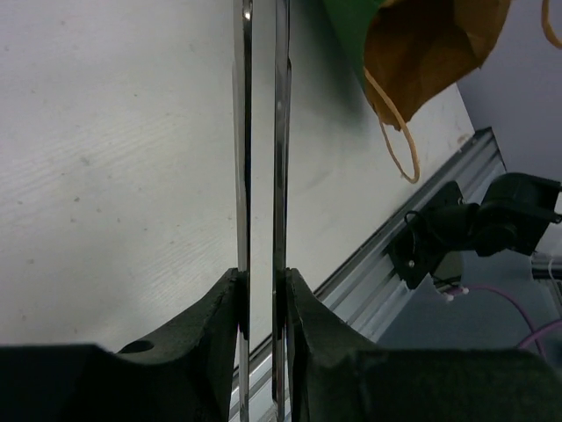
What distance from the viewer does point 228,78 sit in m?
0.33

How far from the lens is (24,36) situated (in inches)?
9.44

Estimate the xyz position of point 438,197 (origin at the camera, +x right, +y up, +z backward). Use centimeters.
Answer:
(22.7, 2.5, -50.8)

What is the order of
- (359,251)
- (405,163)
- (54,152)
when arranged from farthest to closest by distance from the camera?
(405,163), (359,251), (54,152)

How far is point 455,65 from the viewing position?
1.084 feet

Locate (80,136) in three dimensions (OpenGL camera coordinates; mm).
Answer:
(-154, 57, -253)

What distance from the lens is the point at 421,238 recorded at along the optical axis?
1.513 feet

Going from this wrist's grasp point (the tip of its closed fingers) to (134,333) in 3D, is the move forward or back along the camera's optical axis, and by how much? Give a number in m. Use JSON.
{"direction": "forward", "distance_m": 0.111}

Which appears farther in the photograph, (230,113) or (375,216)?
(375,216)

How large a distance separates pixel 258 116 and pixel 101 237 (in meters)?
0.18

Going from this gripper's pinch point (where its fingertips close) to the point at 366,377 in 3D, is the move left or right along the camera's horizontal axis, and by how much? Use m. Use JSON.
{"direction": "right", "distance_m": 0.017}

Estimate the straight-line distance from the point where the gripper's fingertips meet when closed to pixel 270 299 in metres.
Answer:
0.19

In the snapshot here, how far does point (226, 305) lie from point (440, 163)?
20.57 inches

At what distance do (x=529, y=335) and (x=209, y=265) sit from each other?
0.66 meters

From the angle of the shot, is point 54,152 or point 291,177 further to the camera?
point 291,177

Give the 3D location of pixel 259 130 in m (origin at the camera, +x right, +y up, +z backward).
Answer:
(-0.027, 0.084, -0.346)

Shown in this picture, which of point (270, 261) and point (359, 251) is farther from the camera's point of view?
point (359, 251)

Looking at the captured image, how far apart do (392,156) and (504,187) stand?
5.37 inches

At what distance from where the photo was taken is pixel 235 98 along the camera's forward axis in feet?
1.09

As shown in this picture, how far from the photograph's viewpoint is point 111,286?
254 mm

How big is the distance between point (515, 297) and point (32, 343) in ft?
2.40

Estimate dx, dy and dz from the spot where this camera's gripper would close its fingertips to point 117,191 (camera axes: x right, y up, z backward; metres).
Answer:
(-0.123, 0.042, -0.115)

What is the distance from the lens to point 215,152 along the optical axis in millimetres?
316

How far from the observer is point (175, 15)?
308 millimetres

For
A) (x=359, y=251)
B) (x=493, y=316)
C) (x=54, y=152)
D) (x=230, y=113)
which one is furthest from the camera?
(x=493, y=316)

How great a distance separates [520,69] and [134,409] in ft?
2.40

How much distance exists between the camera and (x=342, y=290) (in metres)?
0.38
